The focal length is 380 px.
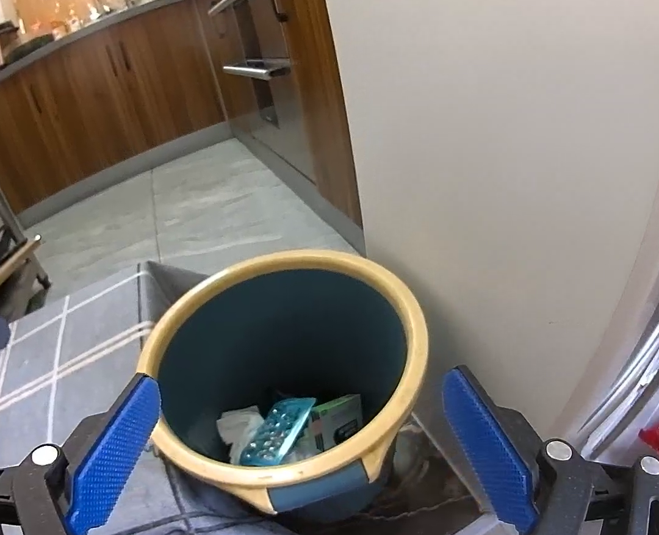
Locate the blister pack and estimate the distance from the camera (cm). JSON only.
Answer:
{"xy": [276, 430], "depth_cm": 37.2}

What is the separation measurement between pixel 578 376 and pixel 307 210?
88.6 centimetres

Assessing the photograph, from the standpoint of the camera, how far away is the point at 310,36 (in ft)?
1.840

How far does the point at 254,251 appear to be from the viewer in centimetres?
90.5

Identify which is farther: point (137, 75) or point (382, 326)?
point (137, 75)

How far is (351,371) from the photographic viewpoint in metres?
0.458

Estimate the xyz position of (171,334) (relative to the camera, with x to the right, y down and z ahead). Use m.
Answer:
(-0.156, 0.067, 0.347)

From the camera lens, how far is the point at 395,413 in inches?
9.33

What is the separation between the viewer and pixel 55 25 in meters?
1.347

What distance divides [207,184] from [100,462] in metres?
1.348

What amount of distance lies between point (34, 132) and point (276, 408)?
1.726m

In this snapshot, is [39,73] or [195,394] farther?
[39,73]

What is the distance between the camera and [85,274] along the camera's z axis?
975 mm

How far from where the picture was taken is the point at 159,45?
1.345m

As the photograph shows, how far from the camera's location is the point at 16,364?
37.6cm

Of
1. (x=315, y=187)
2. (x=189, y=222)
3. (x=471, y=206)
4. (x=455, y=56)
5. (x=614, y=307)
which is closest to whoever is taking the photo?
(x=614, y=307)

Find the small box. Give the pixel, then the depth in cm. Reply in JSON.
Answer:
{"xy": [335, 418], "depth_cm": 41.6}

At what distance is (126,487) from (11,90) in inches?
71.23

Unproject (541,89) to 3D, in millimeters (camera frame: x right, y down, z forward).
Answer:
(104, -86, 147)

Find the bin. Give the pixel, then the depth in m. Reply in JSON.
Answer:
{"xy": [285, 357], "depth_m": 0.457}
